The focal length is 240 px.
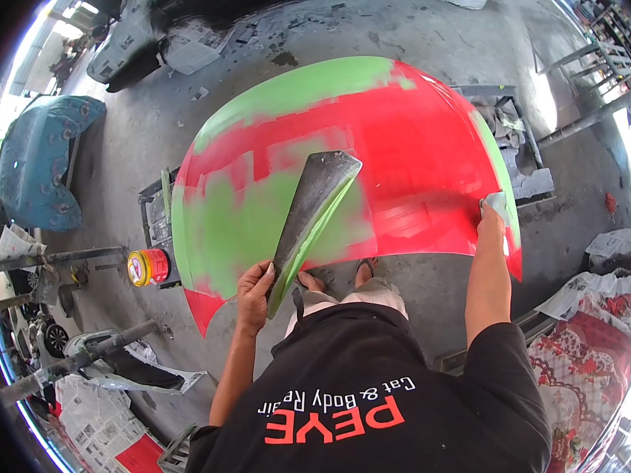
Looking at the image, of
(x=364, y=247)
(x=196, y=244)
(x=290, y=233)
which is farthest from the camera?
(x=196, y=244)

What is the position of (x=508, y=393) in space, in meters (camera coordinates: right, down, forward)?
(0.205, 0.171, 0.157)

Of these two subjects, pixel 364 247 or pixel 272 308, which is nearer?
pixel 272 308

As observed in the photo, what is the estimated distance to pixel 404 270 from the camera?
4.557 ft

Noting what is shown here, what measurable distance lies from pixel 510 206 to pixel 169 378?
96.00 inches

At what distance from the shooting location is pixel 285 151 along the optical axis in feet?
2.184

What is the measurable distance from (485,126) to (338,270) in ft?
3.683

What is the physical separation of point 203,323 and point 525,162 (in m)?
2.121

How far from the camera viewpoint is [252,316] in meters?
0.401

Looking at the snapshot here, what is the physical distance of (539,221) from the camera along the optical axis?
1.169 m

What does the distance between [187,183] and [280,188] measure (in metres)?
0.383

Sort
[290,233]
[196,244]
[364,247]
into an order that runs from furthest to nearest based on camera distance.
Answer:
[196,244], [364,247], [290,233]

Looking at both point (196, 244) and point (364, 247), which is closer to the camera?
point (364, 247)

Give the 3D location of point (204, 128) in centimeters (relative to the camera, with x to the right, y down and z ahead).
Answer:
(-40.5, -38.6, 74.8)

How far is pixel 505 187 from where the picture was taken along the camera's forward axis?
0.615m

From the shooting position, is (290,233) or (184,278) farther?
(184,278)

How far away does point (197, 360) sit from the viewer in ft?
6.004

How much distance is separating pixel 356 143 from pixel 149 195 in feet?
3.283

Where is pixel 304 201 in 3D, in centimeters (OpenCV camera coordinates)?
(-1.9, -6.1, 41.8)

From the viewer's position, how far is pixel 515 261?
636 millimetres

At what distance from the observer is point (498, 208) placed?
611 millimetres

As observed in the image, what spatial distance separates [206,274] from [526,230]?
6.255ft

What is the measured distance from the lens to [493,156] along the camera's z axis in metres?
0.606
